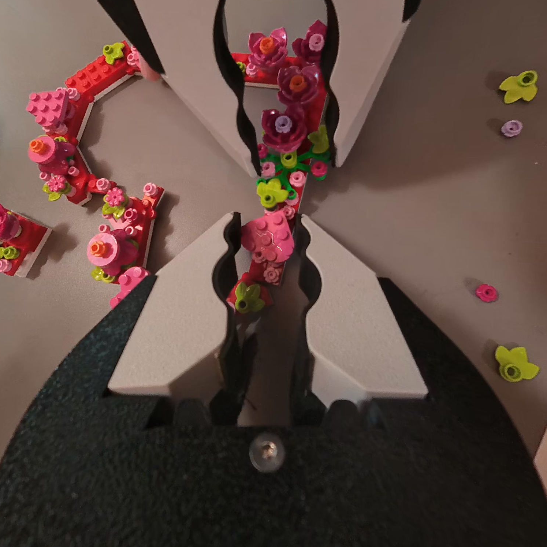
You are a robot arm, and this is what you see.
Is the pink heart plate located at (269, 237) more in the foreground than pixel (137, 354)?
No.
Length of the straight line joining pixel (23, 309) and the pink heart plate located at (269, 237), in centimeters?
15.3 centimeters.
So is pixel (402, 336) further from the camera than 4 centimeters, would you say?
Yes.
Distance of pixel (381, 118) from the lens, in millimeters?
154 millimeters.
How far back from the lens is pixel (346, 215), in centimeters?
15.1 centimeters.
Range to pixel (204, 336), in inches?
3.0 inches.
